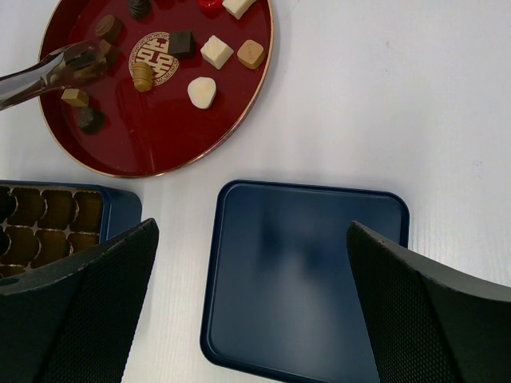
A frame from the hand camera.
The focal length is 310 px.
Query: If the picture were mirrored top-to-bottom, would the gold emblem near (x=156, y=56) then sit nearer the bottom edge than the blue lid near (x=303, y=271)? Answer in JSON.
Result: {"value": "yes"}
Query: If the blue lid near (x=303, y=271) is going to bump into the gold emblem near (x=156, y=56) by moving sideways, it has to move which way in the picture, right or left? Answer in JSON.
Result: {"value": "left"}
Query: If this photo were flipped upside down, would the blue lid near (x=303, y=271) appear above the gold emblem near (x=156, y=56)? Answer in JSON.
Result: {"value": "yes"}
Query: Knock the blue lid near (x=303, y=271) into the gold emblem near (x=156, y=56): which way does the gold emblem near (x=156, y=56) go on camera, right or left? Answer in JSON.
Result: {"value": "left"}
